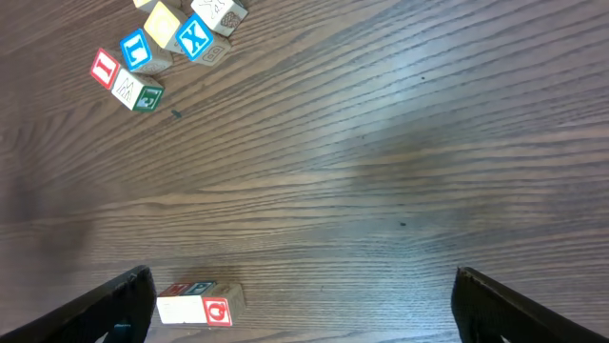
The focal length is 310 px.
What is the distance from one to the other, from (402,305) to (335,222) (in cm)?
9.6

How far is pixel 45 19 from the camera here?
1.163 feet

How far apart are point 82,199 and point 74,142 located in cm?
7.1

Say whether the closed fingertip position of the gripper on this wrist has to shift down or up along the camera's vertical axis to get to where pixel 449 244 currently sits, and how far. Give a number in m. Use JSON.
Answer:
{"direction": "down", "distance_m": 0.027}

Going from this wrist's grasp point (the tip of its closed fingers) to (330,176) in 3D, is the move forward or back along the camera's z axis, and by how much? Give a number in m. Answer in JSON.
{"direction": "forward", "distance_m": 0.185}

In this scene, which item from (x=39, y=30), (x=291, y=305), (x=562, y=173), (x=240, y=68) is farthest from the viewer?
(x=39, y=30)

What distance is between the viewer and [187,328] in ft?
1.195

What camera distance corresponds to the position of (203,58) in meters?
0.276

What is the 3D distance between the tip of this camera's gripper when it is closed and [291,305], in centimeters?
24.3

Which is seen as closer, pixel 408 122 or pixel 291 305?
pixel 408 122

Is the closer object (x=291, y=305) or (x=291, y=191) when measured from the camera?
(x=291, y=191)

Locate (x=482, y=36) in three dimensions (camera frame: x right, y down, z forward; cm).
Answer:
(13.4, -9.9, 22.7)

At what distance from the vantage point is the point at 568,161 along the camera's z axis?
0.731ft

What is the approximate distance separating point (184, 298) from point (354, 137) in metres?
0.238

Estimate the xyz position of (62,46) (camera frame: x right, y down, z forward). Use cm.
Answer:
(-27.7, -14.3, 35.3)

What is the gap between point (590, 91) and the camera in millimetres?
213

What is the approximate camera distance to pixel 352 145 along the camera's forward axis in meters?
0.269

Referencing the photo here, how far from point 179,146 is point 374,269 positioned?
0.231m

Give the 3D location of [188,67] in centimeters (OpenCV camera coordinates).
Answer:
(-11.2, -10.2, 30.6)

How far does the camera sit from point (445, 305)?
0.266 metres

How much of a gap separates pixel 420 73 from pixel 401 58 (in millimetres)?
19

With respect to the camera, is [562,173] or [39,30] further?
[39,30]

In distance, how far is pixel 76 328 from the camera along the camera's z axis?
0.063 m

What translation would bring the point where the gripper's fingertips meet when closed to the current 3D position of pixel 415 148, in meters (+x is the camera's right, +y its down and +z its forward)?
(0.094, -0.053, 0.159)

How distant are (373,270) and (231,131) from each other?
18.8 centimetres

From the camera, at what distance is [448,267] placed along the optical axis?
0.261m

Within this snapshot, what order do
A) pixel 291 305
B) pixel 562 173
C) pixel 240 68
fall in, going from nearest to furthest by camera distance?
pixel 562 173
pixel 240 68
pixel 291 305
